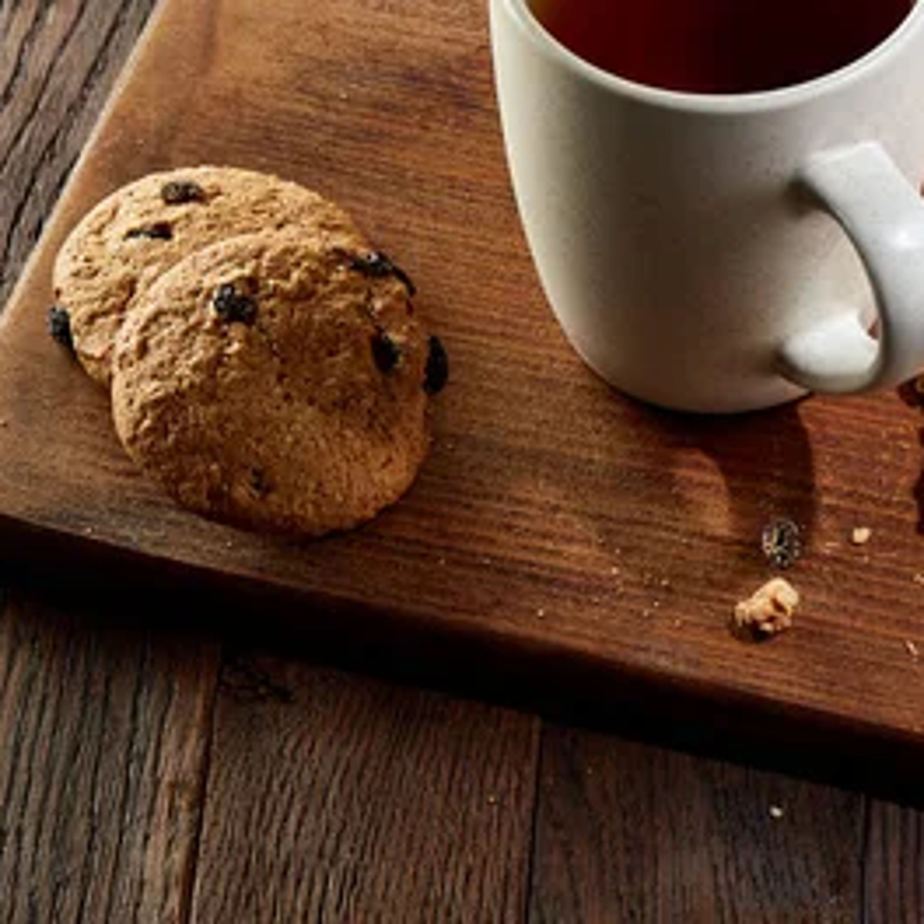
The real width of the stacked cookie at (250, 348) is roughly 62 millimetres.
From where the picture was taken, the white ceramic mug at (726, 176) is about 736 millimetres away.
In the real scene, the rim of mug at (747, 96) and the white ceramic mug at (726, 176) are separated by 19 millimetres, point to point.
